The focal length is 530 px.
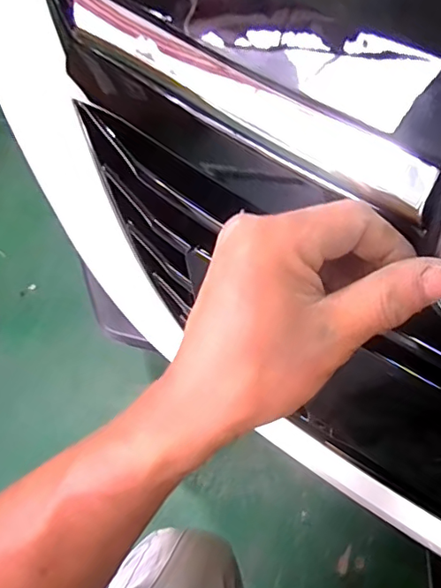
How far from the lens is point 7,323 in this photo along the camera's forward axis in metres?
1.217

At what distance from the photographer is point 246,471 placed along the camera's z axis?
0.924 meters

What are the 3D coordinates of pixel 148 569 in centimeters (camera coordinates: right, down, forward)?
(-8.1, 30.5, 56.6)

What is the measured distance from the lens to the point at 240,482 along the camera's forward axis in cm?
91.3

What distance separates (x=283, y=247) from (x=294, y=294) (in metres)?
0.018

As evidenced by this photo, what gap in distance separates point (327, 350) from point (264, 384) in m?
0.029

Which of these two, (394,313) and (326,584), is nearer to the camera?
(394,313)

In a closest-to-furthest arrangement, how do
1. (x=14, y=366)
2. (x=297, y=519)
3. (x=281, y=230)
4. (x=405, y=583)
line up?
1. (x=281, y=230)
2. (x=405, y=583)
3. (x=297, y=519)
4. (x=14, y=366)

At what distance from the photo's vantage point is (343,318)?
21.2 cm

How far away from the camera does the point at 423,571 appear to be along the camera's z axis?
0.753 metres

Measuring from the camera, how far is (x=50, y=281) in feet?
4.141

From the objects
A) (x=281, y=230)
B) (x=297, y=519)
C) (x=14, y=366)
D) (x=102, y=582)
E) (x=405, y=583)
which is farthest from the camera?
(x=14, y=366)

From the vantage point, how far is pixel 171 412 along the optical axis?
22.5cm

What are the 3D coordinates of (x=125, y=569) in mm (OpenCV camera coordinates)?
(-110, 318, 593)

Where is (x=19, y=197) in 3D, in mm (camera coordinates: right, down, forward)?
(-496, -232, 1442)

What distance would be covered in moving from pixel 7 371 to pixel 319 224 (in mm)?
1062

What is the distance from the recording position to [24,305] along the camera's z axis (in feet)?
4.060

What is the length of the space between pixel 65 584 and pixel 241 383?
0.152m

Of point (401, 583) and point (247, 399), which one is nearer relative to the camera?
point (247, 399)

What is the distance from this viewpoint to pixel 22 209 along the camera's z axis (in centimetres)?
141.4

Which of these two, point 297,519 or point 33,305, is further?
point 33,305

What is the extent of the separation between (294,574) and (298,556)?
0.028 meters

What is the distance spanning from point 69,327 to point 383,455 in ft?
2.415
